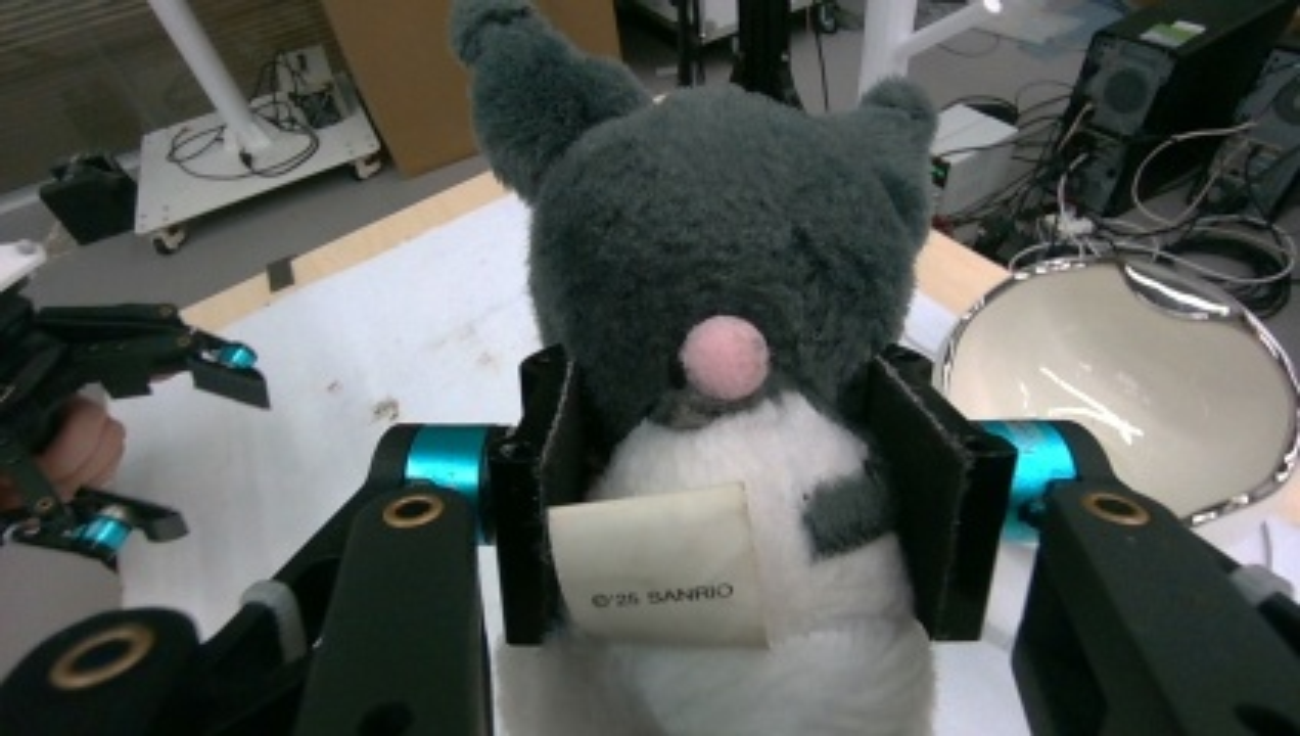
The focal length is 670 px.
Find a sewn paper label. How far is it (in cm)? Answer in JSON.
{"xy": [657, 565], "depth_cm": 6.8}
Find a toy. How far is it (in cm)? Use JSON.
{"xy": [734, 210], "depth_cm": 7.9}
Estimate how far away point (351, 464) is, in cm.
41.1
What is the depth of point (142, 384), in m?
0.328
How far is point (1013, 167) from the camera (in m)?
1.397
